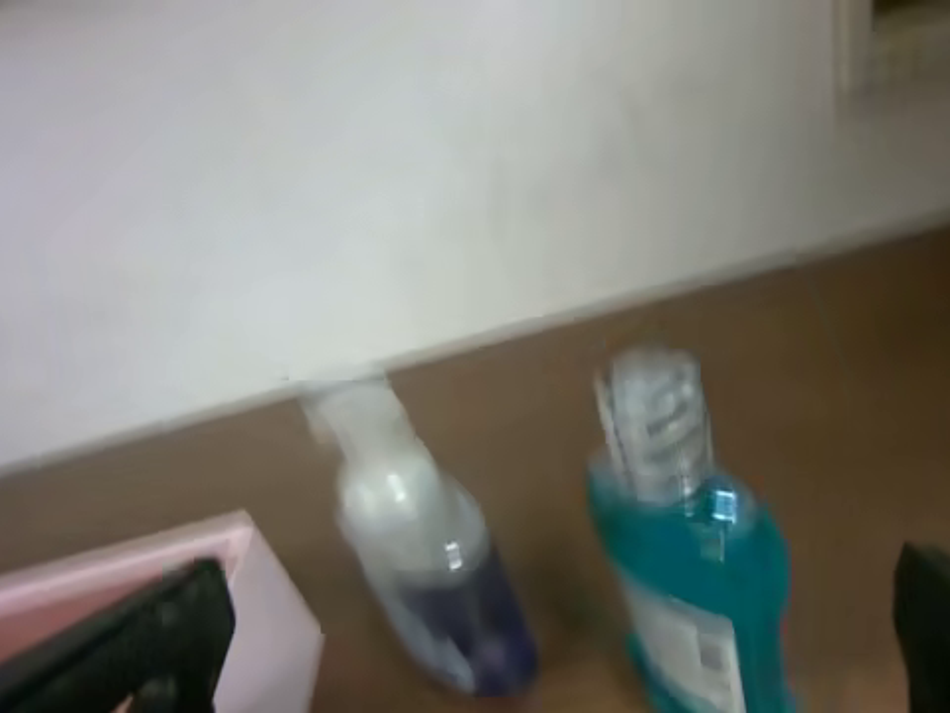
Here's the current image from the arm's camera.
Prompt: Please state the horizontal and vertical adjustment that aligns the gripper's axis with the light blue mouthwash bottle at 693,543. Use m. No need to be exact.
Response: 0.05 metres right, 0.06 metres down.

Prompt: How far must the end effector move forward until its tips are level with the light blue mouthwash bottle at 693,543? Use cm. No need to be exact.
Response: About 8 centimetres.

